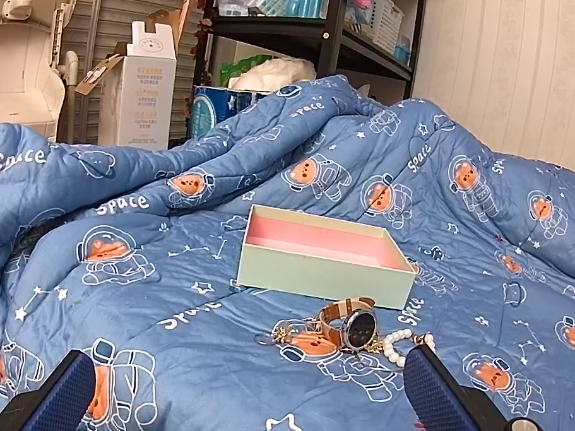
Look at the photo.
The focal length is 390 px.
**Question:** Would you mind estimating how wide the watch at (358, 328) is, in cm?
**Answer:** around 5.4 centimetres

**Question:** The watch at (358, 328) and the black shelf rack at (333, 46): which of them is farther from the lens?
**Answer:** the black shelf rack

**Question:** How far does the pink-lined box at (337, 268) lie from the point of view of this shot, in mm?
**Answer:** around 417 millimetres

